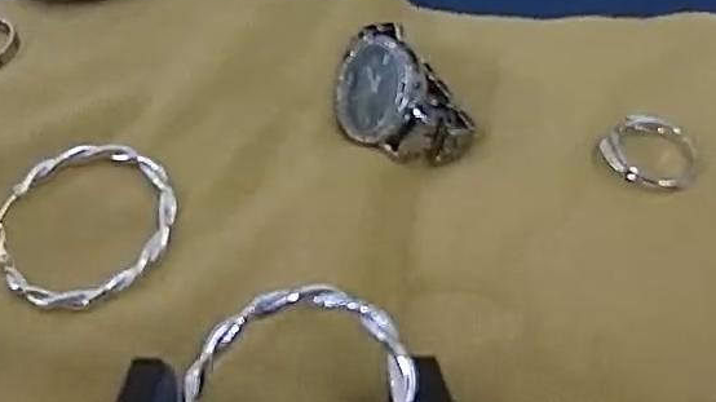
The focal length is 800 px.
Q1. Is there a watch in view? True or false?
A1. true

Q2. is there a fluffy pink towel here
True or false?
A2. false

